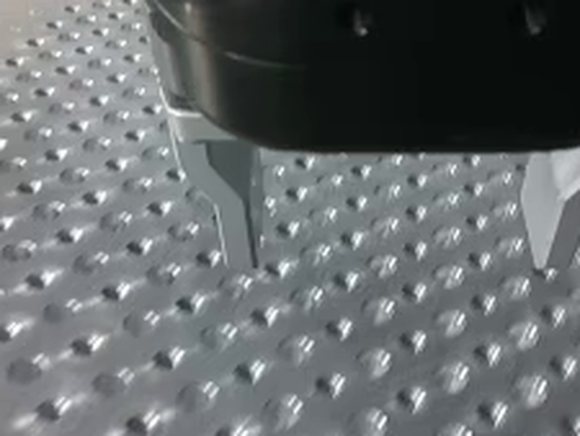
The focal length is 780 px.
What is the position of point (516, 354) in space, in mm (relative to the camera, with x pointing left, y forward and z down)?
(-60, 206, 36)

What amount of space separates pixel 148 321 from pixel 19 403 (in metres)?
0.037

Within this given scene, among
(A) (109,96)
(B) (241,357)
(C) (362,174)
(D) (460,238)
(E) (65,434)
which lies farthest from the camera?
(A) (109,96)

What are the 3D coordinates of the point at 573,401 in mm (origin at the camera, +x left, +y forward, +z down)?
(-71, 194, 46)

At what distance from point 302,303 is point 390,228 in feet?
0.158

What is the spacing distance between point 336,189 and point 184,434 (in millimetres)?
111

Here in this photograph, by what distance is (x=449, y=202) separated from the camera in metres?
0.262

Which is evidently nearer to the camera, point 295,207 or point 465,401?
point 465,401

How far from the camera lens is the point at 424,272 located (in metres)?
0.230

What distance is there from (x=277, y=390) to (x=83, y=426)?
4.4cm

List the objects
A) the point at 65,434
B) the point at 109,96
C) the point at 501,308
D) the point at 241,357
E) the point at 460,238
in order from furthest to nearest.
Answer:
the point at 109,96 > the point at 460,238 > the point at 501,308 > the point at 241,357 > the point at 65,434

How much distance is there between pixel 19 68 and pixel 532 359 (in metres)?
0.221

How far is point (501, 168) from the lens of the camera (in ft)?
0.926

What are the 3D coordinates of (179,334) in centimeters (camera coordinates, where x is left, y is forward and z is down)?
(2.8, 20.1, 2.9)

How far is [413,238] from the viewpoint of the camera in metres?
0.243

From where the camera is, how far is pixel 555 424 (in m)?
0.187

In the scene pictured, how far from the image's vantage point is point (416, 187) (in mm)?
268

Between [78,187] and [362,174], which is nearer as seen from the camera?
[78,187]

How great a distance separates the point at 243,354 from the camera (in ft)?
0.646

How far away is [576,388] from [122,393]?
0.370ft

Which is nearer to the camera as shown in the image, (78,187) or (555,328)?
(555,328)

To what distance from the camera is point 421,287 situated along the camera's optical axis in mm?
224

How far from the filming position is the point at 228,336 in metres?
0.202
